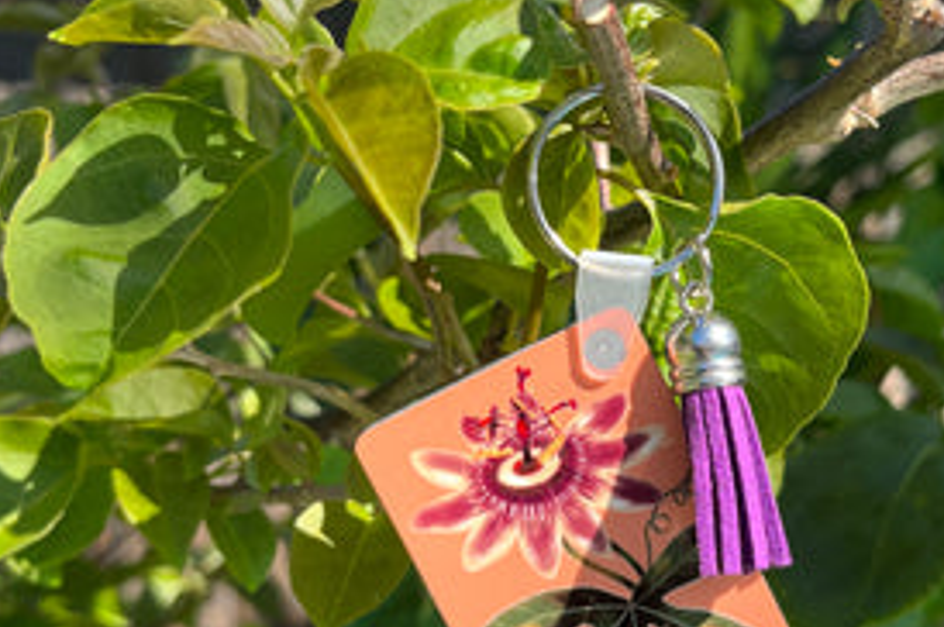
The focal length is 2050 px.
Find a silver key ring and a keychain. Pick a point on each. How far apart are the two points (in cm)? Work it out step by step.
Silver key ring: pixel (694, 129), depth: about 31.4 cm
Keychain: pixel (601, 528), depth: about 32.5 cm
Gap across the image: about 6.4 cm
Depth gap = 32.5 - 31.4 = 1.1 cm
Distance = sqrt(gap across the image^2 + depth gap^2) = sqrt(6.4^2 + 1.1^2) = 6.5 cm
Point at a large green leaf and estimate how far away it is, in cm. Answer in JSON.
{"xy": [146, 235], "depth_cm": 29.3}
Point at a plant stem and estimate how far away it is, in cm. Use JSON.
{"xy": [897, 15], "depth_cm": 28.9}
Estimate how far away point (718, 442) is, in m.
0.310
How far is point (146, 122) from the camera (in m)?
0.297
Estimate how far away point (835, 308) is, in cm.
31.2
